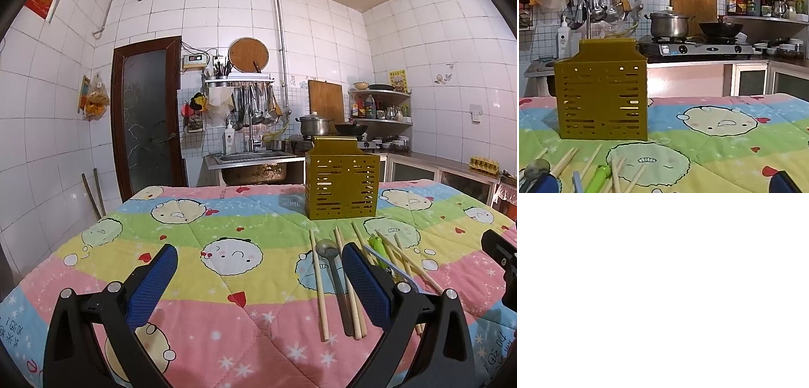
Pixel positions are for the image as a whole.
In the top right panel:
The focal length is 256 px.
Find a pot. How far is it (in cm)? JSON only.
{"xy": [668, 25], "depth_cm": 151.1}
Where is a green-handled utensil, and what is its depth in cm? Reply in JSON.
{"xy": [597, 182], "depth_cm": 27.9}
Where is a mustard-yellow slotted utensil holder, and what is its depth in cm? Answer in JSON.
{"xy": [602, 96], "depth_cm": 39.8}
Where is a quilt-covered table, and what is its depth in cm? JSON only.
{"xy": [744, 191], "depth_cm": 26.7}
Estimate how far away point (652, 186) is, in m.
0.29
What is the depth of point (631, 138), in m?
0.41
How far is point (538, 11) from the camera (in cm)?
150.7
